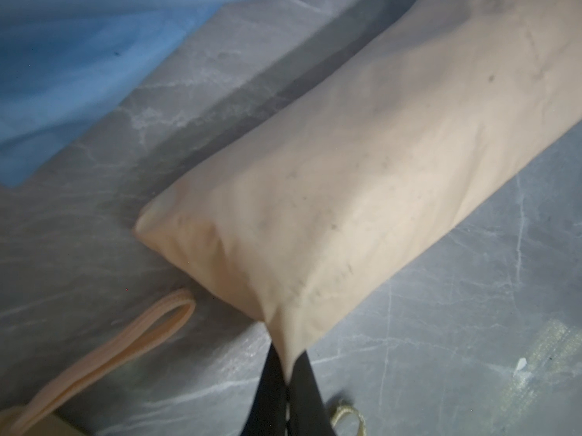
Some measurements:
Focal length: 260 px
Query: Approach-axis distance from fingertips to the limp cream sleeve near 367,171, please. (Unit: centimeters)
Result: 1.2 cm
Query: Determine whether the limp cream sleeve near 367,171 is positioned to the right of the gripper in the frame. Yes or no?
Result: Yes
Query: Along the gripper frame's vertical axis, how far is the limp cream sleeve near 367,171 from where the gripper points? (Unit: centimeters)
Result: 5.9 cm up
